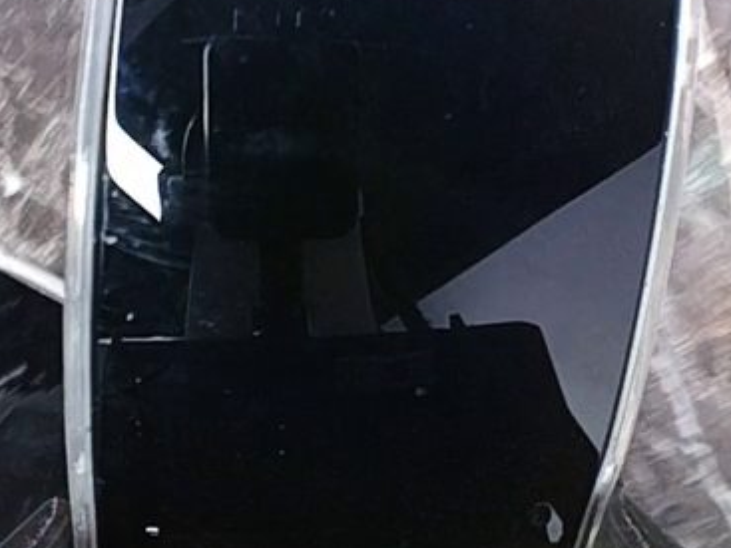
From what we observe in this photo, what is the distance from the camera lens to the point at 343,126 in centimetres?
7.7

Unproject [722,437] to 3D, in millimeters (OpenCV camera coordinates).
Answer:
(143, 69, 246)

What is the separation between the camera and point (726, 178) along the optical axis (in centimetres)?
27.7

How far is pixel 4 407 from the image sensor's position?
19.5 cm

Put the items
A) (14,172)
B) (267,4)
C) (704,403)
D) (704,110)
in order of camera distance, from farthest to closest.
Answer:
1. (704,110)
2. (704,403)
3. (14,172)
4. (267,4)

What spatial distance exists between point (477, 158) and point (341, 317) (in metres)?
0.03

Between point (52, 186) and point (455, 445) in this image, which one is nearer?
point (455, 445)

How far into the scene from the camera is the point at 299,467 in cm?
8.5

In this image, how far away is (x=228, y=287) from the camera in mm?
80

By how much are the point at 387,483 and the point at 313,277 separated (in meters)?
0.03

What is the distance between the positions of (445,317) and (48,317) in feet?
0.55

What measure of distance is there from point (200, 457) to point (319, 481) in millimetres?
16

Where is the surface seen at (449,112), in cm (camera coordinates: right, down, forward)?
(1.0, -1.9, 7.8)

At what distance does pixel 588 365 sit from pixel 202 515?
54 mm

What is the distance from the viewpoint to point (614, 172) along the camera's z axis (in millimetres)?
82

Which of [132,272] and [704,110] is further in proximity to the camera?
[704,110]

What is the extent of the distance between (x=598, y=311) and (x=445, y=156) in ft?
0.10

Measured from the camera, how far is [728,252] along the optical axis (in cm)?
26.7

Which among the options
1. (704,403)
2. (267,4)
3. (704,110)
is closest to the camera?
(267,4)

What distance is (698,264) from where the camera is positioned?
26.3 cm

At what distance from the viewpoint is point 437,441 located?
8.7cm

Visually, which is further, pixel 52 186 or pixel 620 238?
pixel 52 186

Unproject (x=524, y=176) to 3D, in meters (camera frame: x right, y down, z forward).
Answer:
(0.019, -0.012, 0.081)
